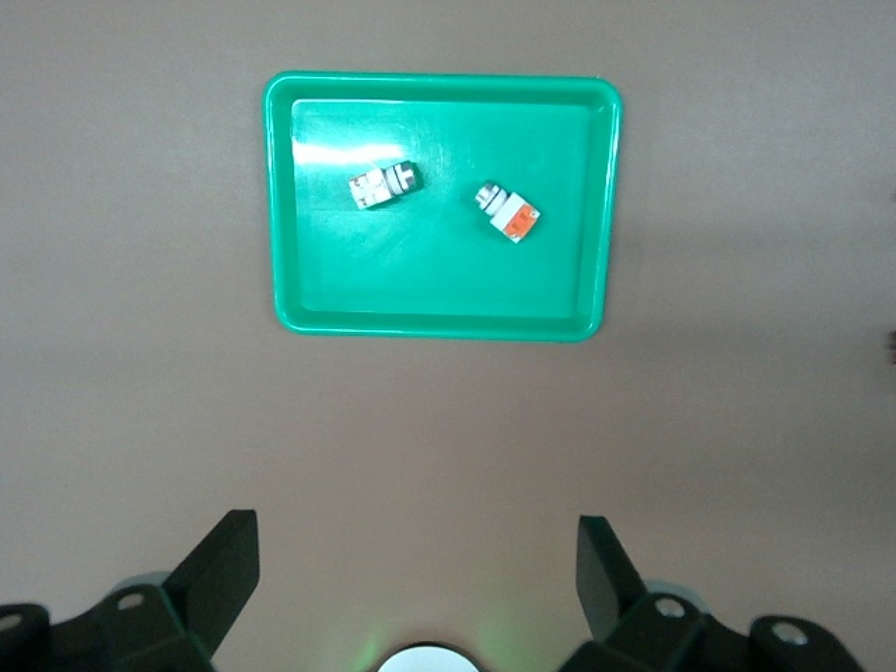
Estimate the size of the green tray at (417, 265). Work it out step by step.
True size ≈ 33.4 cm
Opposite edges: (269, 202), (611, 210)
Apparent size = √((611 − 269)² + (210 − 202)²) = 342 px
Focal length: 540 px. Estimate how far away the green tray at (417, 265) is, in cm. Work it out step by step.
Depth = focal length × true size ÷ apparent size = 540 × 33.4 ÷ 342 = 52.7 cm
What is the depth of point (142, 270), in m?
0.572
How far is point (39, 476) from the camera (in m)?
0.641
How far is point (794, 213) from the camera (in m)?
0.547
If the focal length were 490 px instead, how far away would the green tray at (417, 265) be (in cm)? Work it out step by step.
Depth = focal length × true size ÷ apparent size = 490 × 33.4 ÷ 342 = 47.9 cm
